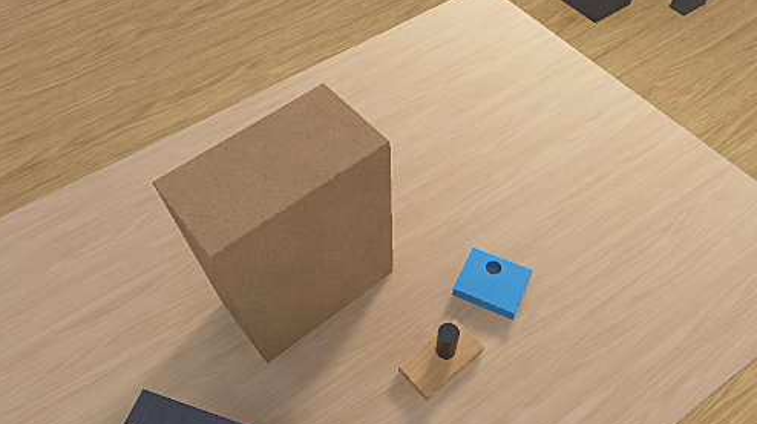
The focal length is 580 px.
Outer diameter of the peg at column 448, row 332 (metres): 0.020 m
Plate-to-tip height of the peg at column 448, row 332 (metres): 0.042 m
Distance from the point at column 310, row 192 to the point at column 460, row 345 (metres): 0.240 m
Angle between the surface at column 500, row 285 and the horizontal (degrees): 0°
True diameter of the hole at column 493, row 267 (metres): 0.017 m
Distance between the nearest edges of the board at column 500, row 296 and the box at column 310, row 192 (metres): 0.069 m
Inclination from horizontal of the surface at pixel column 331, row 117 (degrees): 0°
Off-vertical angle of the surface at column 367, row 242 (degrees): 0°
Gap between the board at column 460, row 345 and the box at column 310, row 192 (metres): 0.088 m
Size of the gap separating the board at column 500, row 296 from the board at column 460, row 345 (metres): 0.029 m
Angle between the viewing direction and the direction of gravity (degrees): 35°
